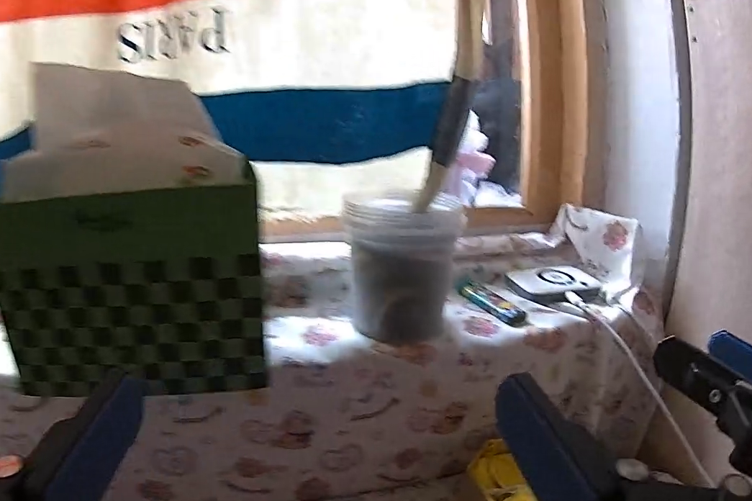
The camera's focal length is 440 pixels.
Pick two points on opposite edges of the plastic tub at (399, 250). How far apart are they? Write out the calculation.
Physical size ≈ 7.8 cm
Edge pixels: (352, 268), (452, 268)
Size in the image = 452 - 352 = 100 px
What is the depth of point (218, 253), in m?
0.243
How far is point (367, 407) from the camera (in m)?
0.324
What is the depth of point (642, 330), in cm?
34.3
